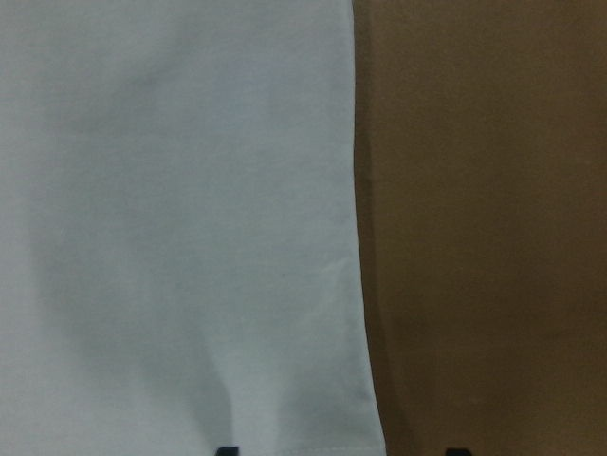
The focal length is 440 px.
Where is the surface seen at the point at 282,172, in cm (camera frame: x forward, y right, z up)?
(15.8, -0.8, 1.9)

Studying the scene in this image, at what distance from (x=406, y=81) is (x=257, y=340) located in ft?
0.351

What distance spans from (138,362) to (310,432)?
0.223ft

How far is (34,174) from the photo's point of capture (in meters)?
0.163

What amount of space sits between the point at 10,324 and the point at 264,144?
117mm

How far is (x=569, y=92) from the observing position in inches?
6.02

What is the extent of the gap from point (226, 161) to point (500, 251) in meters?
0.103

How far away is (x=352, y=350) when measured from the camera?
0.518 ft

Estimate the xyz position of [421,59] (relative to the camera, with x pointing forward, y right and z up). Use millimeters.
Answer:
(155, 41, 59)

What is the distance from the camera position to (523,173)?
0.154 metres

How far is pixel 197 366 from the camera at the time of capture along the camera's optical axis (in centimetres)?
16.1

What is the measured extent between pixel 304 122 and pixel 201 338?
0.087 metres

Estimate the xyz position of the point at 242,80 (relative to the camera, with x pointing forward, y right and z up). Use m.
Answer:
(0.157, -0.022, 0.052)

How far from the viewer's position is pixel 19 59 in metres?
0.162

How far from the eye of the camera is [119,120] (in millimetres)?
160

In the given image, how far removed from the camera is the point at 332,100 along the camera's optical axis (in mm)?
156

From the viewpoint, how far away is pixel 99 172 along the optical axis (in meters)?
0.162

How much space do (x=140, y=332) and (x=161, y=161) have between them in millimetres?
63
